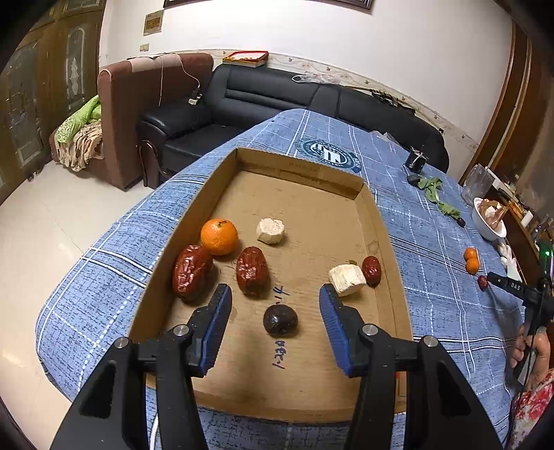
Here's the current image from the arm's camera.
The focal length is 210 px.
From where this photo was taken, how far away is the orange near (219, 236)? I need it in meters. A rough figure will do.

Relative to the camera, the orange near (219, 236) sits at a depth of 0.18 m.

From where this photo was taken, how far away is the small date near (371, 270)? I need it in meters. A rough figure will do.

Relative to the camera, the small date near (371, 270) sits at a depth of 0.20 m.

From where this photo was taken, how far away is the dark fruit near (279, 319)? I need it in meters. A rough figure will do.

Relative to the camera, the dark fruit near (279, 319) sits at a depth of 0.15 m.

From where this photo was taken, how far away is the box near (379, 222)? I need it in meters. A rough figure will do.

Relative to the camera, the box near (379, 222) sits at a depth of 0.24 m.

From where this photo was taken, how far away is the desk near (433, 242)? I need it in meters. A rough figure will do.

Relative to the camera, the desk near (433, 242) sits at a depth of 0.30 m.

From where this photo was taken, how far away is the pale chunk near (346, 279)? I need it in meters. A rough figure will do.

Relative to the camera, the pale chunk near (346, 279) sits at a depth of 0.17 m.

